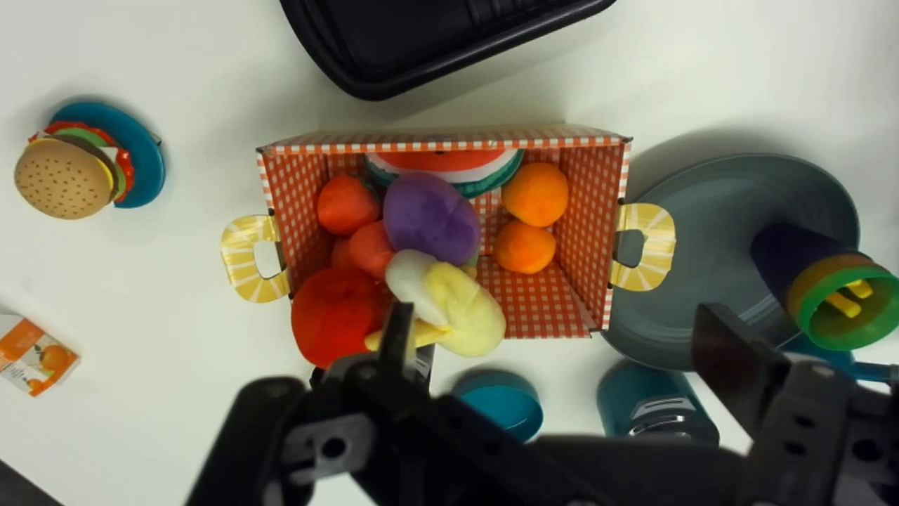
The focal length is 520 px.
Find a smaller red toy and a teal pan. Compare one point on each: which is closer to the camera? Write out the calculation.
Smaller red toy: at (346, 205), depth ≈ 42.2 cm
Teal pan: at (502, 404), depth ≈ 62.0 cm
Compare the depths: 42.2 < 62.0
Answer: smaller red toy
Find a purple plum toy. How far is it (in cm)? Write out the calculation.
Position in the image: (431, 218)
Edge pixels: (383, 204), (480, 229)
Size in pixels = √((480 − 383)² + (229 − 204)²) = 100 px
Physical size ≈ 7.5 cm
Distance = focal length × physical size ÷ size in pixels = 520 × 7.5 ÷ 100 = 39.0 cm
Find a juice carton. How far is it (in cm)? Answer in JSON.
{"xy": [36, 354], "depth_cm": 53.3}
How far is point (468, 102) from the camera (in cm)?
43.8
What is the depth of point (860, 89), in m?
0.44
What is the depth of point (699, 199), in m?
0.48
